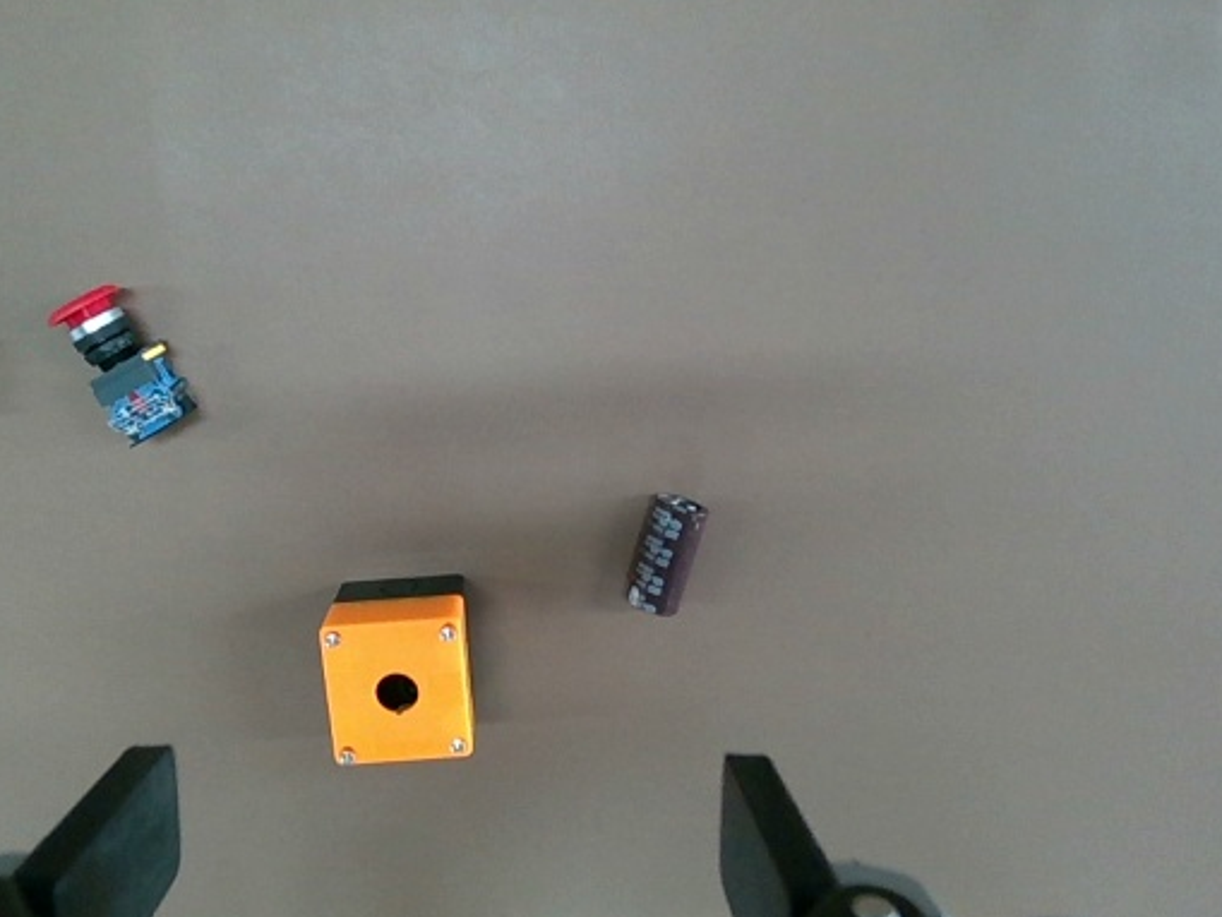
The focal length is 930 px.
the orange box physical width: 73 mm.
